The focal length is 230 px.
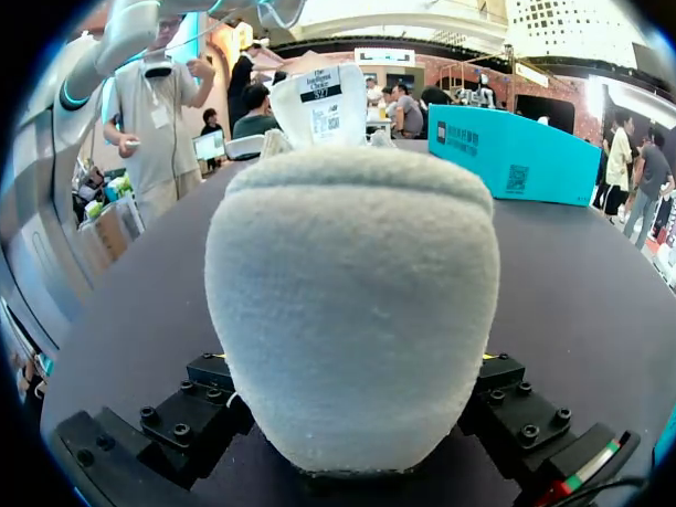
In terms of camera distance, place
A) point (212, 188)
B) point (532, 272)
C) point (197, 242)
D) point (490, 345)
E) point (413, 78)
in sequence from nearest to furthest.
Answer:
point (490, 345) → point (532, 272) → point (197, 242) → point (212, 188) → point (413, 78)

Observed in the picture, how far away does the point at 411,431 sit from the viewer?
0.149ft

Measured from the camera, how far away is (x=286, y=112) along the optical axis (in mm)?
148

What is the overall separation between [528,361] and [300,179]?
0.164m

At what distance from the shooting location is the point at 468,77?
4.154m

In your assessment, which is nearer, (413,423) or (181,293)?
(413,423)

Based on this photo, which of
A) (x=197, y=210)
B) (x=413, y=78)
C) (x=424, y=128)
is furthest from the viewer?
(x=413, y=78)

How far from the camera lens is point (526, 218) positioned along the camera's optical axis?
0.805ft

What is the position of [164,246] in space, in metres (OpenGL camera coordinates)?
(-0.265, 0.012, -0.280)

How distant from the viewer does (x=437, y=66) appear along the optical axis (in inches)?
171.40

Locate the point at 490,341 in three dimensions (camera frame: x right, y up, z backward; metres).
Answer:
(0.100, -0.058, -0.121)

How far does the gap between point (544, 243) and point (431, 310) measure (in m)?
0.273

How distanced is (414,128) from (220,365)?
276.3cm

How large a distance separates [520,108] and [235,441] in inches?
279.79

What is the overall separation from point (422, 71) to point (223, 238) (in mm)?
6989

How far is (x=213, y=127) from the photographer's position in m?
2.586

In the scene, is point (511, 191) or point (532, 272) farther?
point (511, 191)

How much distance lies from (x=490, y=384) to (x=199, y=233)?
35.4cm

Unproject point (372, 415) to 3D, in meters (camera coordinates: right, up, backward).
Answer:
(0.007, -0.038, -0.045)

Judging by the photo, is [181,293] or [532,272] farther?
[181,293]

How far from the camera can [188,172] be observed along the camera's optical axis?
91.7cm

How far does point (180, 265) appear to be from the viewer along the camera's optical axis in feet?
0.764

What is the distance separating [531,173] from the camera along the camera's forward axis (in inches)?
10.24
